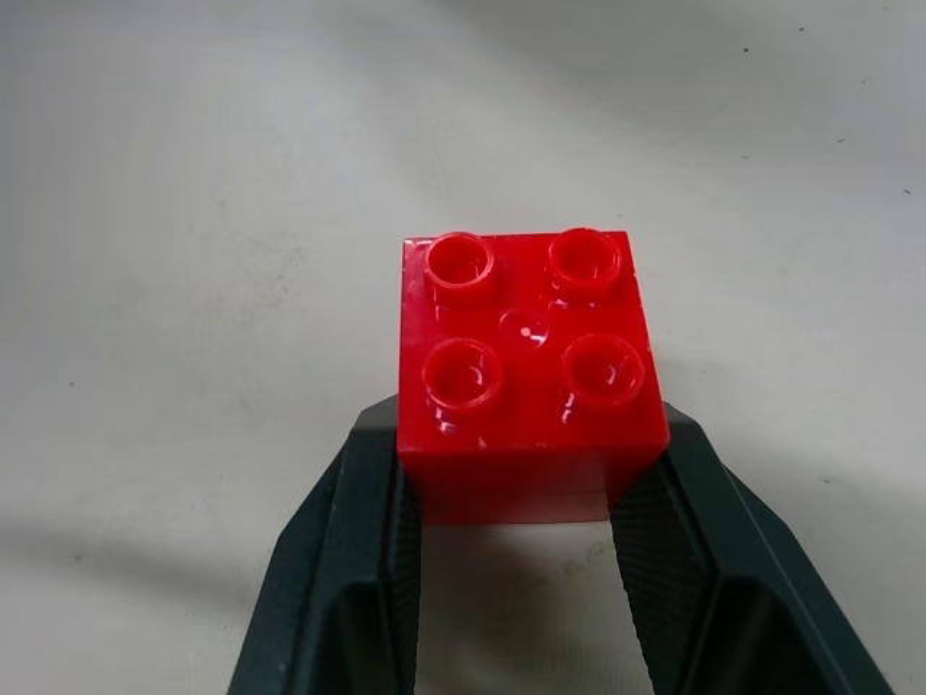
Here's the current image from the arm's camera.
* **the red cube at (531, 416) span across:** 1.3 inches
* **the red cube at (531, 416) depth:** 2.7 inches
